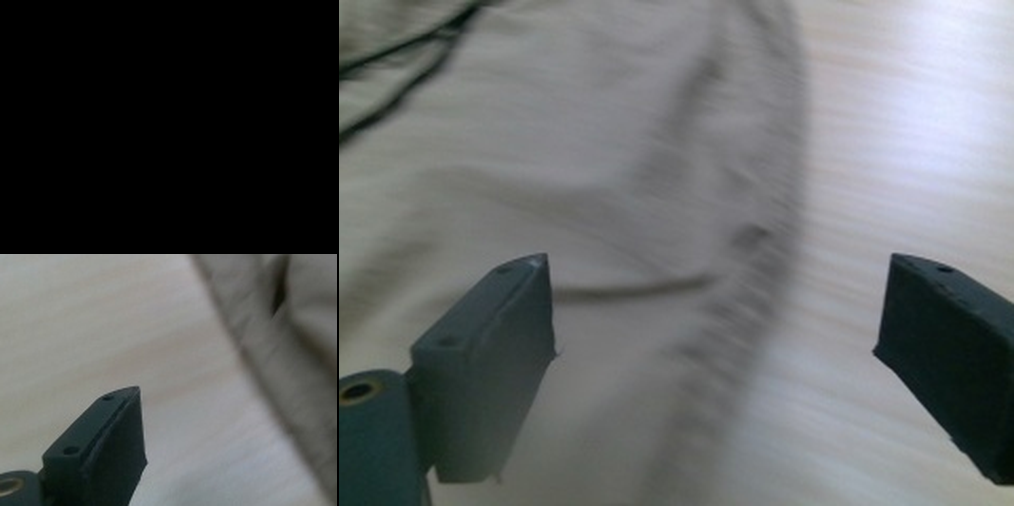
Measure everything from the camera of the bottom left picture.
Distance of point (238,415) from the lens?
around 148 millimetres
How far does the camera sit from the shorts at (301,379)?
around 148 millimetres
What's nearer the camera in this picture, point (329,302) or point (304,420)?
point (304,420)
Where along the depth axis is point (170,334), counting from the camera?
around 175 millimetres
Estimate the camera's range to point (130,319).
around 183 millimetres
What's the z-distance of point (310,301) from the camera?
around 170 millimetres
